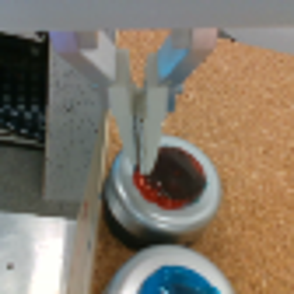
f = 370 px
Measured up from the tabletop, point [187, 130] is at 0.0 centimetres.
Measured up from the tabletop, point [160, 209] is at 3.9 centimetres.
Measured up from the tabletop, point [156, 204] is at 3.9 centimetres.
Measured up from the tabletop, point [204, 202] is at 3.8 centimetres.
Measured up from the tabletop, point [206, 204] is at 3.8 centimetres.
